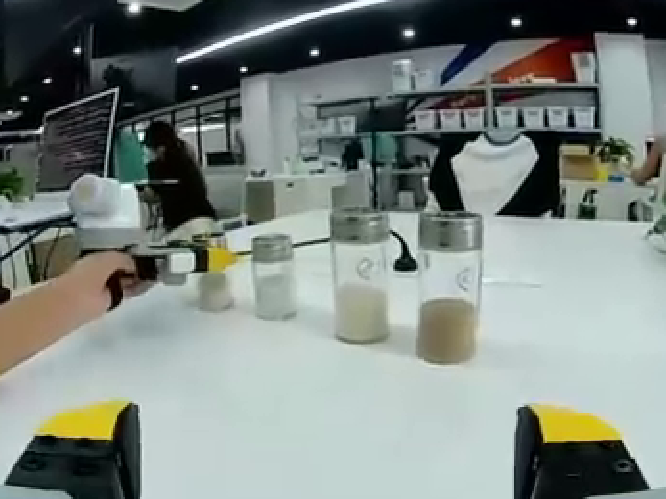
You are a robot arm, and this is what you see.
Operator: I want to know how far the spot at pixel (392, 23) is from the camera.
Robot: about 16.1 ft
Operator: I'd like to know the distance between the spot at pixel (532, 164) and the spot at pixel (615, 162).
Robot: about 6.6 ft
Operator: How far does the camera sit from the spot at pixel (206, 37)?
Robot: about 15.2 ft
Operator: So how far away from us is the spot at pixel (342, 200) in this picture?
Robot: about 13.7 ft
Operator: For this image, determine the depth of the spot at pixel (532, 164).
Robot: about 3.5 ft
